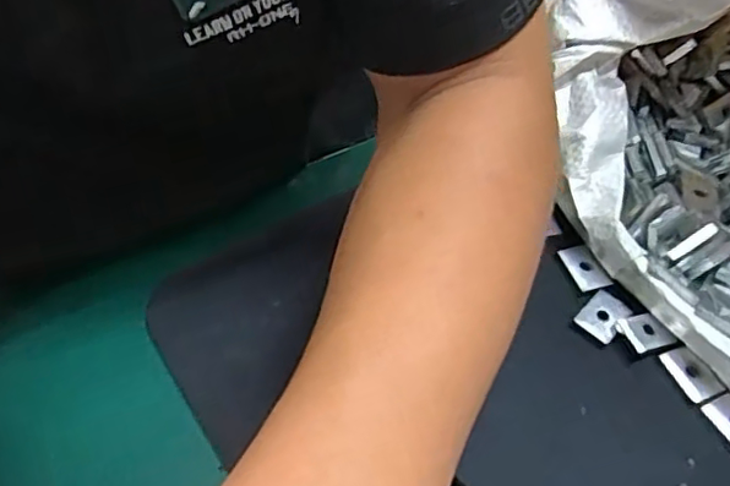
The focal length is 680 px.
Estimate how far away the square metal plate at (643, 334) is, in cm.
34.3
